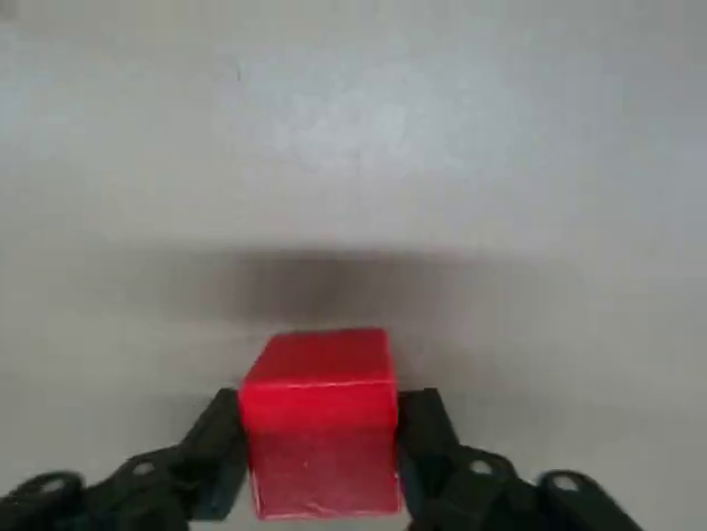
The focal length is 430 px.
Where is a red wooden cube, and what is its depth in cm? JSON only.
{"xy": [319, 417], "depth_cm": 11.9}
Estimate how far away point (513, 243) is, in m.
0.168
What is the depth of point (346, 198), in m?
0.166
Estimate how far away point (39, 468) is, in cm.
18.5
